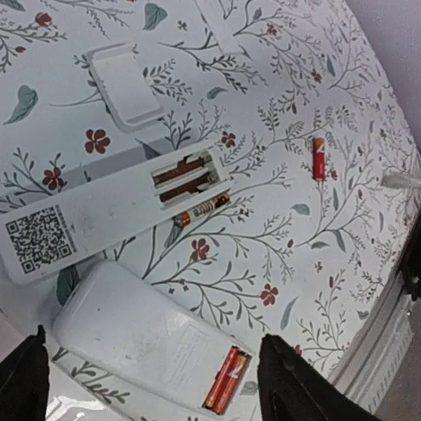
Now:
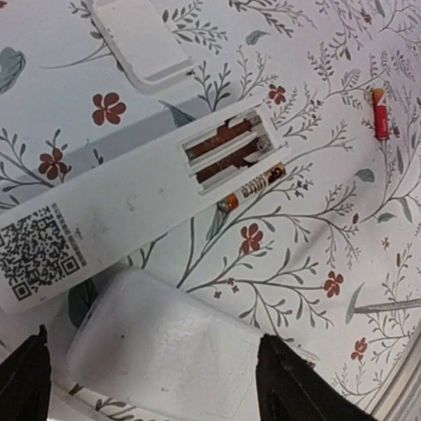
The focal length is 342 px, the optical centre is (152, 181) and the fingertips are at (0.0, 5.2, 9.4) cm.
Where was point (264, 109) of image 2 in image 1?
[215, 150]
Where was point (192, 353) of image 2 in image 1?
[151, 332]
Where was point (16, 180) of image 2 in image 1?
[25, 187]
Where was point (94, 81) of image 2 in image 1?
[88, 119]
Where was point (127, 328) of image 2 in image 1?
[103, 304]
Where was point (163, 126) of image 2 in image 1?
[136, 158]
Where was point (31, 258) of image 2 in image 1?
[37, 242]
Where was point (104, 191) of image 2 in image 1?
[92, 200]
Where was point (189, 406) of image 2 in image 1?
[146, 373]
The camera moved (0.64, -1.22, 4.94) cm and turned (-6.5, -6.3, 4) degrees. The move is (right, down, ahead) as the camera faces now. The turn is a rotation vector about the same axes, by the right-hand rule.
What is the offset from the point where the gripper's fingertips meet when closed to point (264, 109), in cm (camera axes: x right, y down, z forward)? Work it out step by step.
In image 1: (215, 150)
Lens distortion: too large to triangulate
Estimated depth ≈ 16.1 cm
Right of the camera ≈ 5.5 cm
Down from the camera ≈ -3.6 cm
From the fingertips = (right, down, depth) − fingertips = (5.5, -3.6, 16.1) − (0.0, 5.2, 9.4) = (5.5, -8.8, 6.7) cm
If I closed now, would that point be between the fingertips? no
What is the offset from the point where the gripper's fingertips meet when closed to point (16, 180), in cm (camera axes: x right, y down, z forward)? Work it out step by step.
In image 1: (25, 187)
Lens distortion: small
Corrected for the turn = (25, 187) rotated by (6.5, 6.3, -4) degrees = (65, 156)
Disparity in x = 65 − 16 = 49 px
Pixels from centre = 65 − 152 = -87 px
Depth = (focal length × move right − pixels from centre × move ahead) / disparity = (342 × 0.64 − (-87) × 4.94) / 49 = (218.88 − (-429.78)) / 49 = 648.66 / 49 = 13.2 cm
Right of the camera ≈ -5.6 cm
Down from the camera ≈ 0.0 cm
From the fingertips = (right, down, depth) − fingertips = (-5.6, 0.0, 13.2) − (0.0, 5.2, 9.4) = (-5.6, -5.2, 3.8) cm
If I closed now, would that point be between the fingertips? no
